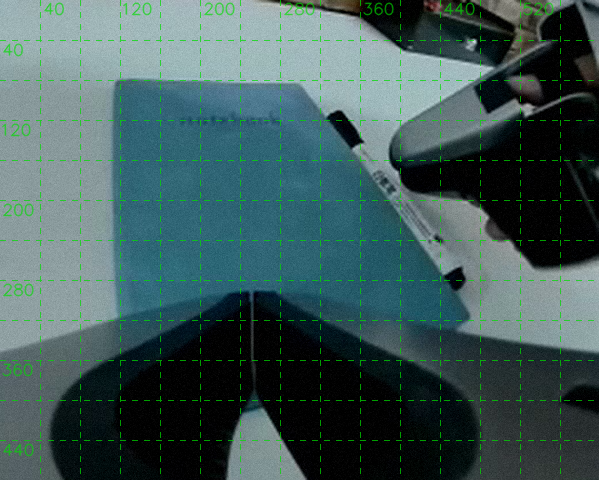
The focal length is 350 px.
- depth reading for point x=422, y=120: 0.18m
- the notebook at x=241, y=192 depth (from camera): 0.18m
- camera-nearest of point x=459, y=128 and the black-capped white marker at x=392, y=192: Point x=459, y=128
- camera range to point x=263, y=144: 0.21m
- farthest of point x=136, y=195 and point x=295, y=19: Point x=295, y=19
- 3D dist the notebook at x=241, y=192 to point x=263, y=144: 0.05m
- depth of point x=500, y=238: 0.20m
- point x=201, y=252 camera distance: 0.15m
